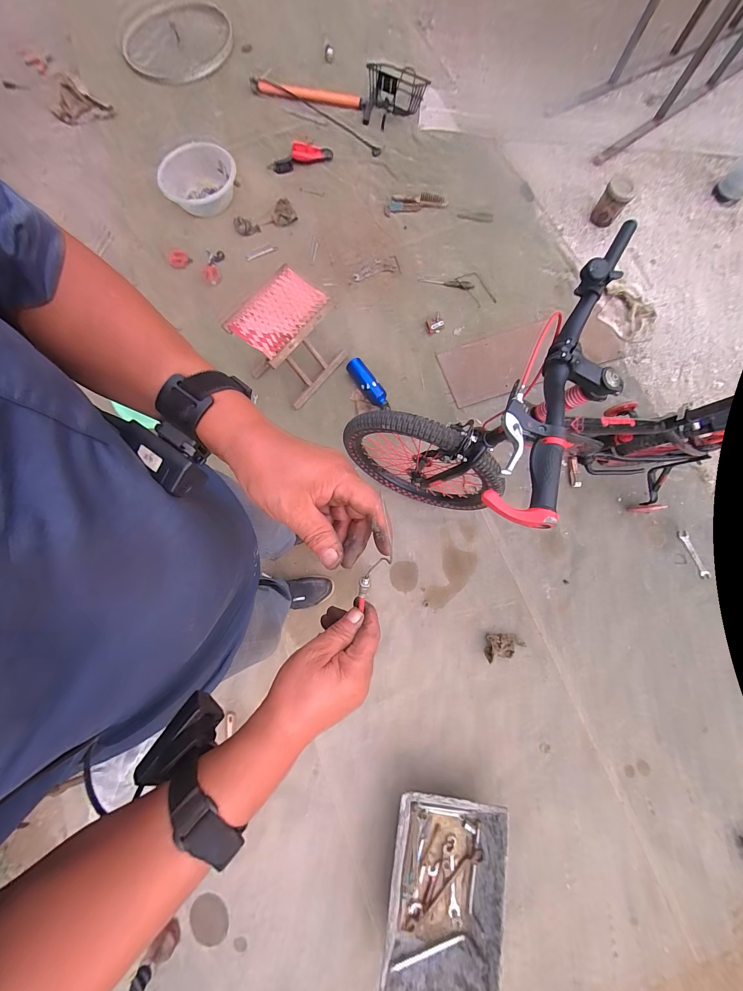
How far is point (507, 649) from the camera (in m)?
1.110
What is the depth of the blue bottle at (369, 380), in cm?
132.4
